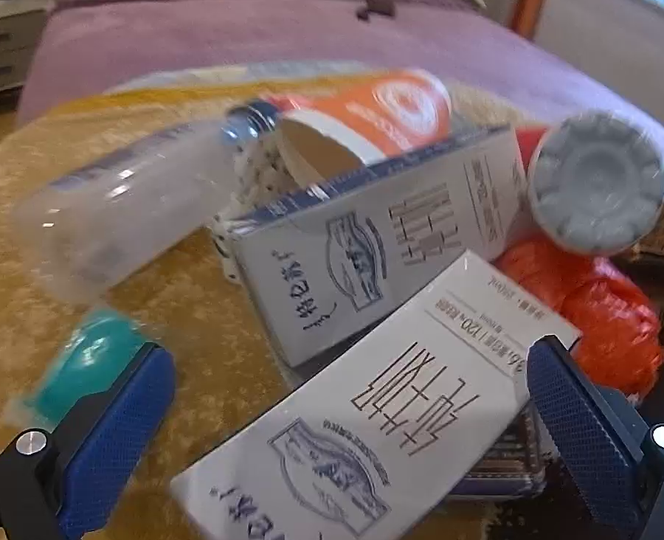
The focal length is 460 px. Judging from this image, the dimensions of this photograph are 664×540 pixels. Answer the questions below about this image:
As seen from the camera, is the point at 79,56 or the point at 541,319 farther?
the point at 79,56

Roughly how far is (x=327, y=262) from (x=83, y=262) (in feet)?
0.325

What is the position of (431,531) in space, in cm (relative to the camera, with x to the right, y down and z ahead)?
(3.4, 9.7, 14.4)

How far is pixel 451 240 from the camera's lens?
18.0 centimetres

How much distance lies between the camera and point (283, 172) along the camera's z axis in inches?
8.32

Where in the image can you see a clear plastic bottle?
[125, 205]

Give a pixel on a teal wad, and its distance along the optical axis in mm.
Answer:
(88, 375), 140 mm

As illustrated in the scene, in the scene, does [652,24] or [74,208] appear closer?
[74,208]

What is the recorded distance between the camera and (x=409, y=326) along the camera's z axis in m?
0.134

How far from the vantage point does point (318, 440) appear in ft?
0.368

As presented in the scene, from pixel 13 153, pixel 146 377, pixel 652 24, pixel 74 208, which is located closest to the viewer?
pixel 146 377

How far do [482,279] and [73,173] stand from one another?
6.75 inches

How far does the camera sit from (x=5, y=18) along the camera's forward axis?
1.210 m

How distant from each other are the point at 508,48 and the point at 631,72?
34.38 inches

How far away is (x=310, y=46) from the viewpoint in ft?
3.204

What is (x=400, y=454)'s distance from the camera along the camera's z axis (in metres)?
0.109

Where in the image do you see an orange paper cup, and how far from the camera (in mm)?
[376, 116], 224 mm

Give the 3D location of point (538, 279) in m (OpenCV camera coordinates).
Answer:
(0.088, 0.006, 0.180)

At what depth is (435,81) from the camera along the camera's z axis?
10.67 inches

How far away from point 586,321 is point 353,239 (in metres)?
0.101
